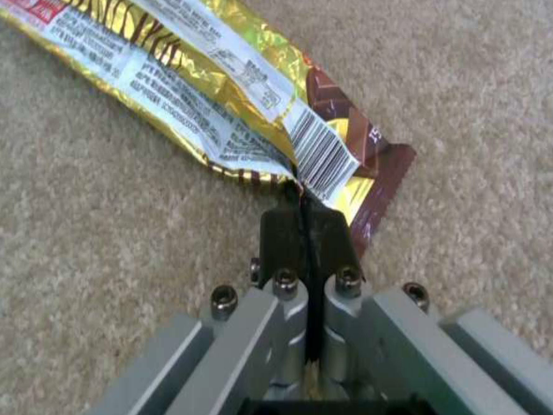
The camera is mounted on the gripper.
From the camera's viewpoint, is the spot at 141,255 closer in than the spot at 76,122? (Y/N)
Y
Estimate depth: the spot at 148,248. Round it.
about 12 centimeters
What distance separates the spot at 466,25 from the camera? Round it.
about 19 centimeters
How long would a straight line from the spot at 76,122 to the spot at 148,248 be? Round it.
about 6 centimeters
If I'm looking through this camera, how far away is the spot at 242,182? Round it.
about 13 centimeters
